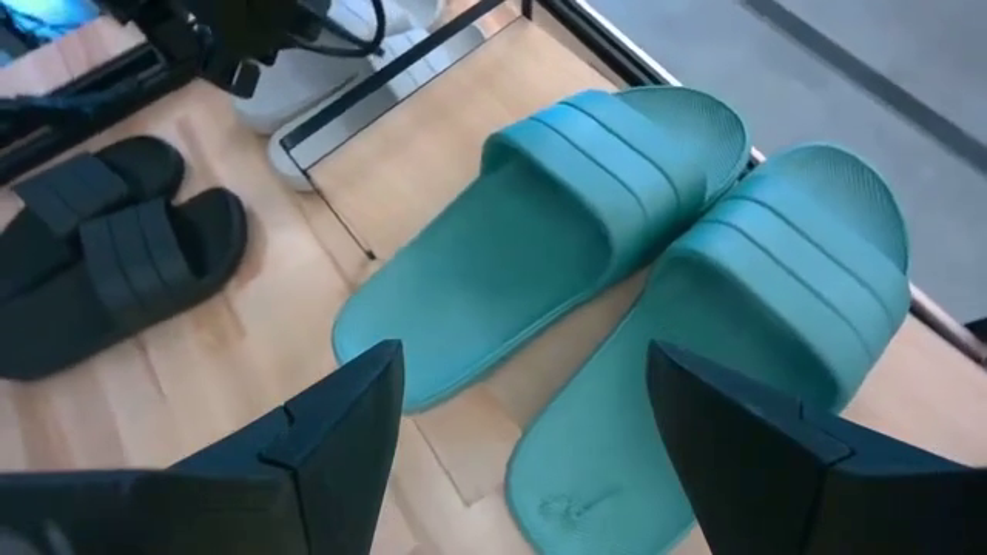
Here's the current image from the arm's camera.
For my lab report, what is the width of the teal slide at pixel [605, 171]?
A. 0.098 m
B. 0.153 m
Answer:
A. 0.098 m
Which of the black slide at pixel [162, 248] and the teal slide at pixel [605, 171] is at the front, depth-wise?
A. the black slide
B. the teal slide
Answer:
B. the teal slide
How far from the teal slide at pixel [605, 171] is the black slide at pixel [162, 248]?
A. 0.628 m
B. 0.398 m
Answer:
B. 0.398 m
